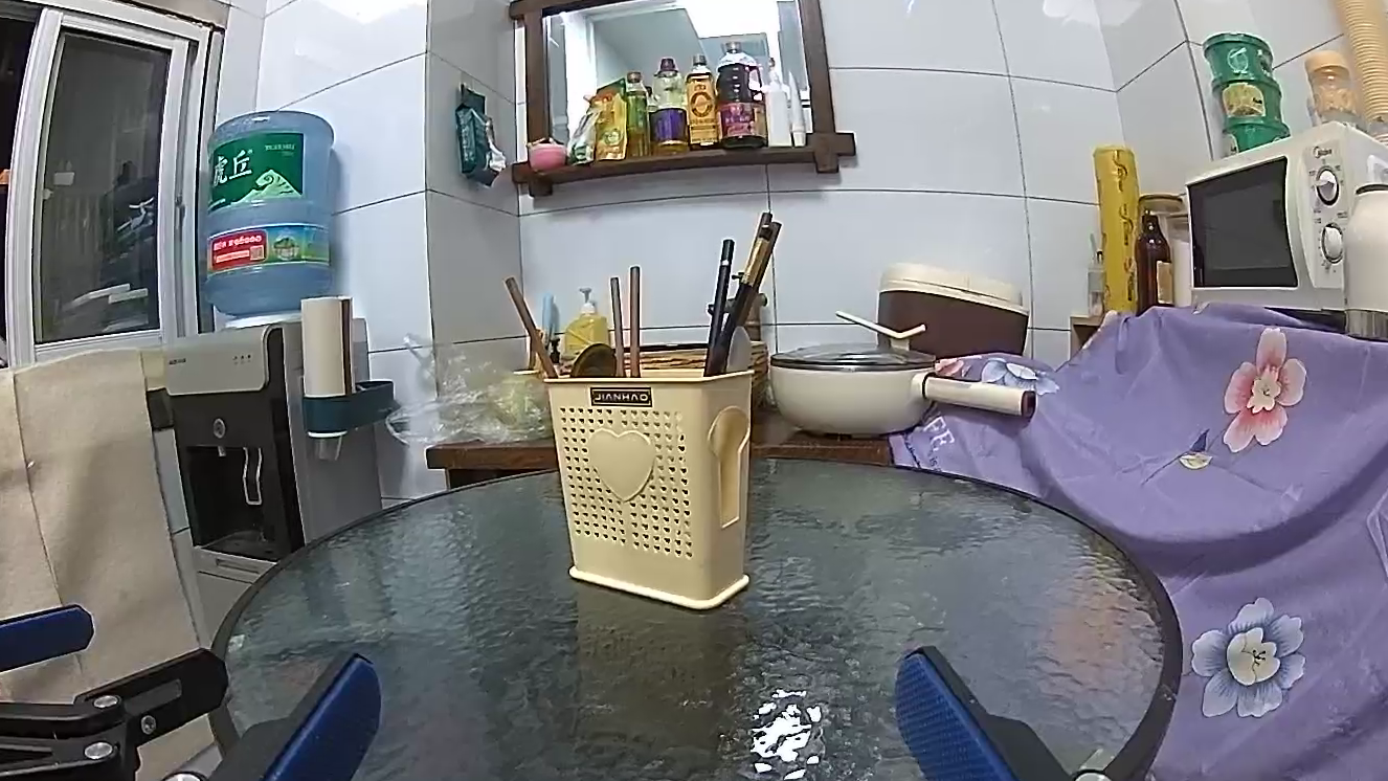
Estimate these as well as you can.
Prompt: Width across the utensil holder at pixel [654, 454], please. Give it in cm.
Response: 13.6 cm or so.

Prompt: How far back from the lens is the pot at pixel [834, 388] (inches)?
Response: Its depth is about 37.0 in.

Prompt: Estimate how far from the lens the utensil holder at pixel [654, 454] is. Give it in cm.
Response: About 42.3 cm from the camera.

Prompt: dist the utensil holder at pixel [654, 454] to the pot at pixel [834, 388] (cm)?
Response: Roughly 60.3 cm in a straight line.

